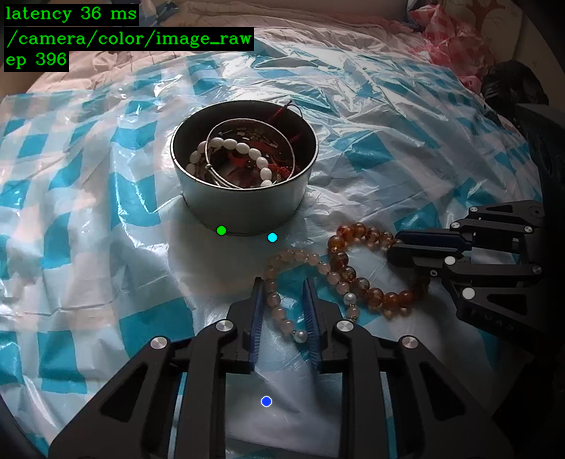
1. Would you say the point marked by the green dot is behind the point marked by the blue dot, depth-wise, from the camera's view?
yes
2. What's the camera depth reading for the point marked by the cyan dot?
approximately 14.6 cm
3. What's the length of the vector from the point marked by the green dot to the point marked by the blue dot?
approximately 10.5 cm
